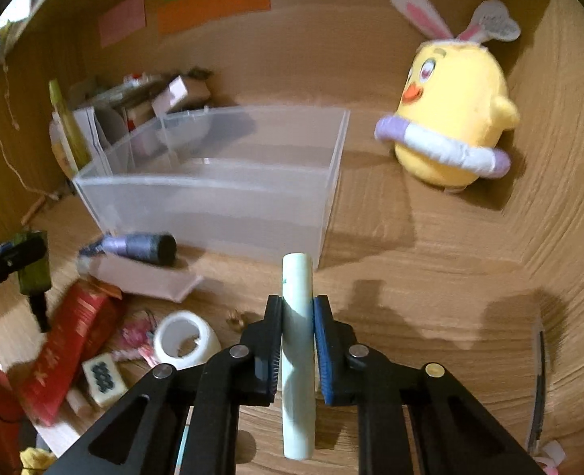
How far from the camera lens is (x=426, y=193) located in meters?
0.24

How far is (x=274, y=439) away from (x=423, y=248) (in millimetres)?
181

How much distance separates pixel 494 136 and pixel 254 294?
25.7cm

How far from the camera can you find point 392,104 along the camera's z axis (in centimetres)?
30.8

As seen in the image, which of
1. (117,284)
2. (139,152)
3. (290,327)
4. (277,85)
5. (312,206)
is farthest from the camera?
(277,85)

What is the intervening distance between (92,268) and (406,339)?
0.26m

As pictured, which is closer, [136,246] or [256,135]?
[136,246]

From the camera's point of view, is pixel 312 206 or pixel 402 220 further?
pixel 402 220

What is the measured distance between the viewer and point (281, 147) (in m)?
0.28

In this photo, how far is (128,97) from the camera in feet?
0.88

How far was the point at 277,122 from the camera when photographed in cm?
25.9

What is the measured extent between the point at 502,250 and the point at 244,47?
430mm

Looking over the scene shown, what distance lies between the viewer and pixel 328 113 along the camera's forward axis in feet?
0.78

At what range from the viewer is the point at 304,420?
8.8cm

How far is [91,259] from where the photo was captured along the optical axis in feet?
0.58

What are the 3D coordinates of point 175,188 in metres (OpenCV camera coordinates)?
(-0.080, -0.034, 0.153)

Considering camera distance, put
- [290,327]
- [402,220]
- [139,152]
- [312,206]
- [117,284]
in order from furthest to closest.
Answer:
[139,152]
[402,220]
[117,284]
[312,206]
[290,327]

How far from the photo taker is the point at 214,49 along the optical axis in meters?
0.30

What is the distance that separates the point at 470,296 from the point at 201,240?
221 millimetres

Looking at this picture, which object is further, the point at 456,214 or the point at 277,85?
the point at 277,85

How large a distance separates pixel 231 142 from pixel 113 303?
23.1cm

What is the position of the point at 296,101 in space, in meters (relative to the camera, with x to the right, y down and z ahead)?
(0.006, -0.212, 0.345)

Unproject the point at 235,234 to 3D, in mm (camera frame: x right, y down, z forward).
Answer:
(-41, -2, 175)
